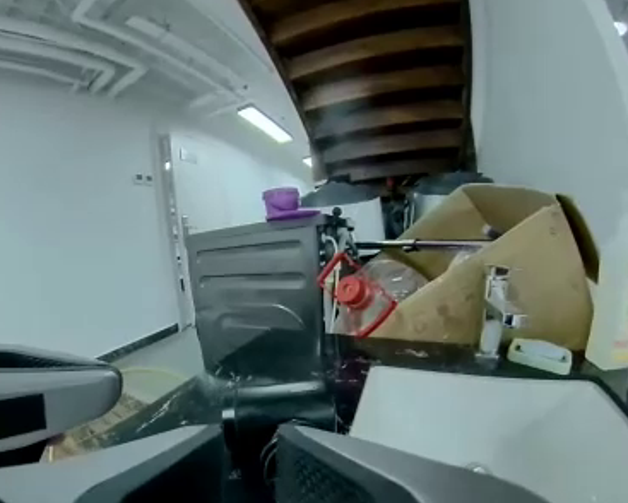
Comparing the point at <219, 194> and the hair dryer at <278, 397>, the more distant object is the point at <219, 194>.
Weighing the point at <409, 375> against the point at <209, 223> for camera distance, the nearer is the point at <409, 375>.
Measured from the camera, the point at <76, 324> is 4 feet away.
Out of the point at <254, 185> and the point at <168, 346>, closest to the camera is the point at <168, 346>.
The hair dryer at <278, 397> and the point at <168, 346> are 7 feet apart.
The point at <409, 375> and the point at <254, 185> are 12 feet apart.
